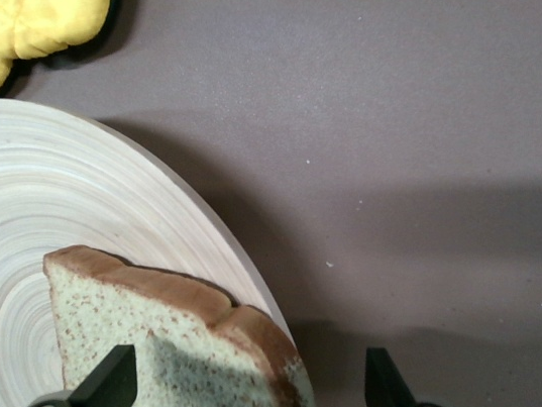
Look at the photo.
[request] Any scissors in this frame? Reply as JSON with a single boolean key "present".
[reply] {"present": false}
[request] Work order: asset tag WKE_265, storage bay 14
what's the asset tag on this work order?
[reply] WKE_265
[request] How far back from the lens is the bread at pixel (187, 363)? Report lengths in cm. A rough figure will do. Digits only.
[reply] 14
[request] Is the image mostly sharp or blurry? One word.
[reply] Sharp
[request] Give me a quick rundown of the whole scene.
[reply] A slice of bread with a brown crust sits on a round, pale plate or board with a ringed pattern, at lower left. A yellow, soft-looking object is partly visible in the top left corner, and black gripper fingers show at the bottom edge. The rest is a plain grey-brown surface with some shadows and a few small white specks.
